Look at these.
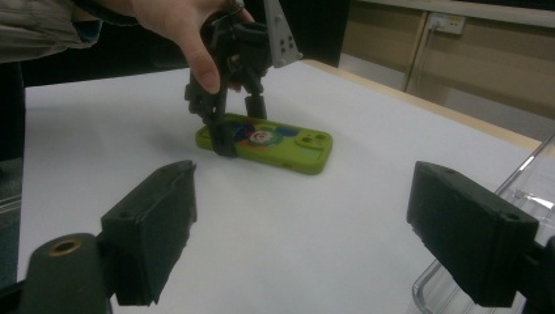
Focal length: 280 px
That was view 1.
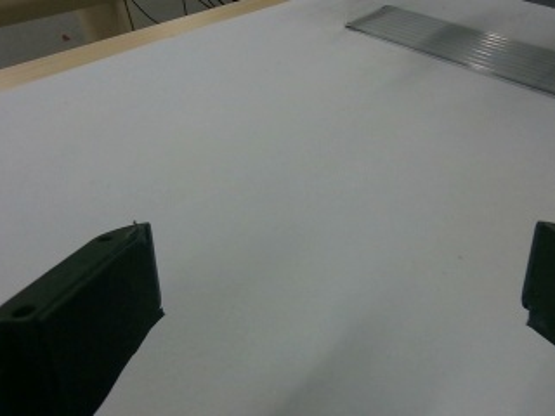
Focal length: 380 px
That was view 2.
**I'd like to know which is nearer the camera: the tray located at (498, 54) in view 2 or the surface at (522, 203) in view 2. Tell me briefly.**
The surface at (522, 203) in view 2 is closer to the camera.

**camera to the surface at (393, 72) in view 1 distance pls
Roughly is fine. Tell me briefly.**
182 centimetres or so.

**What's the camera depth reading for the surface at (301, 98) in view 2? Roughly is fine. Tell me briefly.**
The camera is 31 centimetres from the surface at (301, 98) in view 2.

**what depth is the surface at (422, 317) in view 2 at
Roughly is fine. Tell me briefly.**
Depth: 17 centimetres.

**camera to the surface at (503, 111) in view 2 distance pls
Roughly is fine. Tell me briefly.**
Depth: 29 centimetres.

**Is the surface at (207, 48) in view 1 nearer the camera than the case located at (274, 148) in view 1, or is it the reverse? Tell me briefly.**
The surface at (207, 48) in view 1 is nearer.

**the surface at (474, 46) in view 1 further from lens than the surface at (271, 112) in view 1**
Yes.

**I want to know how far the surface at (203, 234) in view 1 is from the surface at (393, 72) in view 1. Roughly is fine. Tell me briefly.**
Roughly 189 centimetres in a straight line.

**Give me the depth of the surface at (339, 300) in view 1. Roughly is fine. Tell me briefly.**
I'd estimate 18 centimetres.

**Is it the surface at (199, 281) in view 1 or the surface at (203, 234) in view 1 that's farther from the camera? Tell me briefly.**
The surface at (203, 234) in view 1 is deeper.

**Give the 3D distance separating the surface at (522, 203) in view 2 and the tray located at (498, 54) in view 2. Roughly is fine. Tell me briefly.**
22 centimetres or so.

